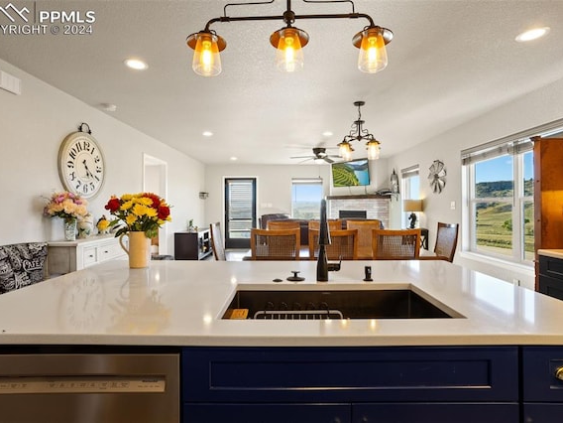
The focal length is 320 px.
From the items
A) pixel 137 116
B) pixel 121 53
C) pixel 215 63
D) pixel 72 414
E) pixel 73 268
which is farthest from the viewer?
pixel 137 116

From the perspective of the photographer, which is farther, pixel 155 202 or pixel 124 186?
pixel 124 186

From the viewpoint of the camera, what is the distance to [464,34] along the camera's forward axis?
2142mm

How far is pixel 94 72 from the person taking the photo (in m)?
2.78

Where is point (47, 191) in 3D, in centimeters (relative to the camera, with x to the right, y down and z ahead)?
(-219, -19, 302)

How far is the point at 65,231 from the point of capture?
307 centimetres

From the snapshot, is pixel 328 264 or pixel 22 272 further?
pixel 22 272

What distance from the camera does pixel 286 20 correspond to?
1229 mm

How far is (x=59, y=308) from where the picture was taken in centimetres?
105

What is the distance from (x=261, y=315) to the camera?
138cm

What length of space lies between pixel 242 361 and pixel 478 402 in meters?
0.64

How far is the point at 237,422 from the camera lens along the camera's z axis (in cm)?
85

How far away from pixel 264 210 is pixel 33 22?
6828mm

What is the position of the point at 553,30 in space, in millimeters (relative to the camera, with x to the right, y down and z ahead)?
(1831, -1217, 2092)

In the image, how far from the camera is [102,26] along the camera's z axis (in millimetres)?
2075

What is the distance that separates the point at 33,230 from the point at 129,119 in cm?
195

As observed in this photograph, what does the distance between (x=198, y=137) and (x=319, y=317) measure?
4603mm

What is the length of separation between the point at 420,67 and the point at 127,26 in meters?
2.23

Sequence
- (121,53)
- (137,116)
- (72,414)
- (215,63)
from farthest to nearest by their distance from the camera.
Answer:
(137,116) → (121,53) → (215,63) → (72,414)

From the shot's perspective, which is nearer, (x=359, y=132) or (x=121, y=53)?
(x=121, y=53)

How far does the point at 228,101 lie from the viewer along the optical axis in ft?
11.5

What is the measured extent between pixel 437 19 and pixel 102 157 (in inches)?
146

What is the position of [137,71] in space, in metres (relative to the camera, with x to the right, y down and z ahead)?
(-1.24, -1.20, 2.76)
